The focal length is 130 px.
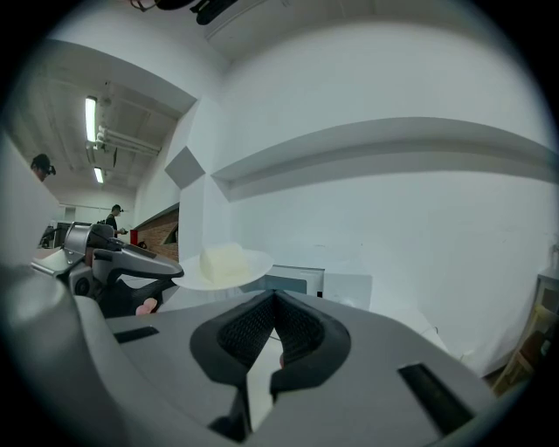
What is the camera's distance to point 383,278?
0.423 m

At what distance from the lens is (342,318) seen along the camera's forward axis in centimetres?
6.2

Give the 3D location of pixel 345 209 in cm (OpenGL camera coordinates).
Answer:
(28.0, 6.2, -52.1)

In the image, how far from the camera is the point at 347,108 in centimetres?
37.8

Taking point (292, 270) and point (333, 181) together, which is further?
point (333, 181)

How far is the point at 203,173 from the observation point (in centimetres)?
72.6

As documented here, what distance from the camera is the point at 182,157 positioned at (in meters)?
0.668

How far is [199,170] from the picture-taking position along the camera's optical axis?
71.8cm

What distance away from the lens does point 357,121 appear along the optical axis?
36.4 cm

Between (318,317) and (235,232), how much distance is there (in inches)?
31.49

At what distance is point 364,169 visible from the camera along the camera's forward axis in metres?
0.489

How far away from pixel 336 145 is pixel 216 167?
0.665 metres

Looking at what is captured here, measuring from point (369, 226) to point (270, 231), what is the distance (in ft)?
1.526

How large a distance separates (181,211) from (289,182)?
832 mm

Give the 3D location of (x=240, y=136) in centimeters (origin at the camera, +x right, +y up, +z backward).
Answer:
(-21.1, 47.9, -63.1)

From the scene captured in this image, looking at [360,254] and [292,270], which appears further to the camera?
[360,254]

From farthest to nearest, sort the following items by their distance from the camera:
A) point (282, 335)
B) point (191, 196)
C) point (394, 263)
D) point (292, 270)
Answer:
point (191, 196) > point (394, 263) > point (292, 270) > point (282, 335)
